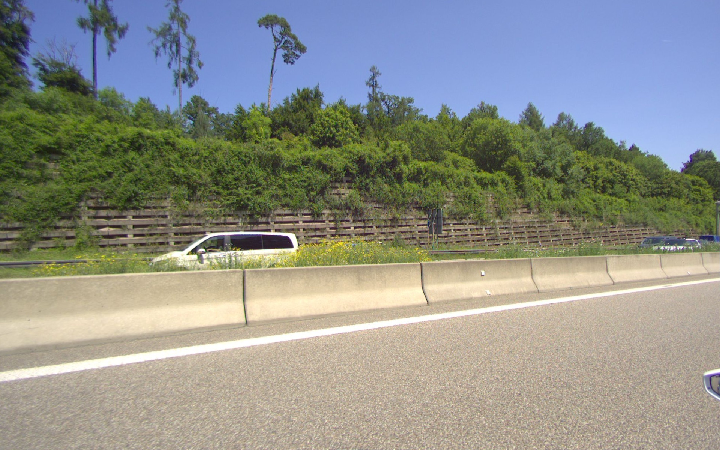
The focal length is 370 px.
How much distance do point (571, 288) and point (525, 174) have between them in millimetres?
42566

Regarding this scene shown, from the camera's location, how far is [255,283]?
228 inches

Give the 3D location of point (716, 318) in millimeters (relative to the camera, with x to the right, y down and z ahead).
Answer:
(5996, 1480, 6255)

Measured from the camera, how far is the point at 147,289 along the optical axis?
5037 millimetres

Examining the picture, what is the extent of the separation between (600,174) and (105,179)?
7079 centimetres

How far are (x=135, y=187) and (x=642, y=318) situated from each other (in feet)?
89.8

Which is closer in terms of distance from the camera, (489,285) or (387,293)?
(387,293)

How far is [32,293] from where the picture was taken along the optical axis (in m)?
4.42

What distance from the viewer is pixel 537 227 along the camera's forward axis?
46.9 metres

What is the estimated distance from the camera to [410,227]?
36682 mm

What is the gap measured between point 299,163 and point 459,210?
59.2 ft

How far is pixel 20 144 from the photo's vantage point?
73.4ft

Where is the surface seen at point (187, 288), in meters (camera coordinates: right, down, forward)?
(-2.54, 0.85, 5.34)

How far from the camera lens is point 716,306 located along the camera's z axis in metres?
7.30

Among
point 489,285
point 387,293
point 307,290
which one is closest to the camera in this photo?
point 307,290

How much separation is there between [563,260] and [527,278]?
1726 millimetres

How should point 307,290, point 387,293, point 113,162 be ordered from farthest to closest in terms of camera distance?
point 113,162 → point 387,293 → point 307,290

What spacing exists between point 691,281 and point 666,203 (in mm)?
72700

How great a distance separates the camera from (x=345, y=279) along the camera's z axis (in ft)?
21.7

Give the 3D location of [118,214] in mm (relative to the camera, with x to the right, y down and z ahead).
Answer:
(-16183, -853, 24486)

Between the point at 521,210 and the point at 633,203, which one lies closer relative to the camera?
the point at 521,210

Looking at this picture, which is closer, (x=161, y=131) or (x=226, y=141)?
(x=161, y=131)

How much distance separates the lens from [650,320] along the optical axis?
242 inches
